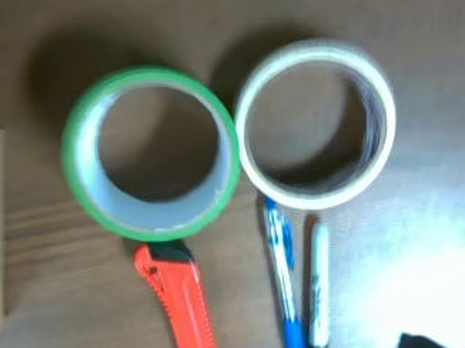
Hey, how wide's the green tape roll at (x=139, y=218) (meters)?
Maybe 0.090 meters.
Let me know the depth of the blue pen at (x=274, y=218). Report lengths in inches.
Roughly 11.6 inches from the viewpoint.
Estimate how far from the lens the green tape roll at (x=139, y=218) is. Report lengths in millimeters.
It's about 261 millimeters away.
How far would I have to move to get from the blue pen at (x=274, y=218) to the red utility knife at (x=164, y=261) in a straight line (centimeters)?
About 7.4 centimeters, straight-line.
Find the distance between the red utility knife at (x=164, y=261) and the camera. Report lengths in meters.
0.290 meters from the camera.
